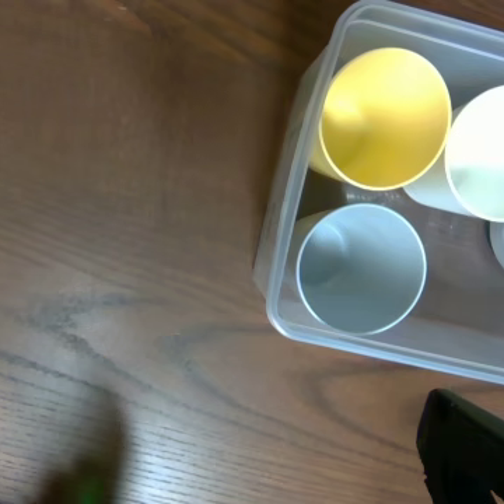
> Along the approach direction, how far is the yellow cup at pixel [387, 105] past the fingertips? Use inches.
9.1 in
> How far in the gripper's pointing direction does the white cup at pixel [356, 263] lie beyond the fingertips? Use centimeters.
21.8 cm
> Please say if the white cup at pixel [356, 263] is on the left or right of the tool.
right
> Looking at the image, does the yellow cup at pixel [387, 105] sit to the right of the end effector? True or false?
true
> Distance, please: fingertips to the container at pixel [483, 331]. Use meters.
0.357 m
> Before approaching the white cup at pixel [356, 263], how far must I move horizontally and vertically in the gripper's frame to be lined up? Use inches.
4.5 in right / 3.1 in down
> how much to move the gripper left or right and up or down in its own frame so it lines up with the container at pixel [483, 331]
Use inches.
9.1 in right / 5.7 in down
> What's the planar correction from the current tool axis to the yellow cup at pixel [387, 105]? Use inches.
4.8 in right / 1.1 in up
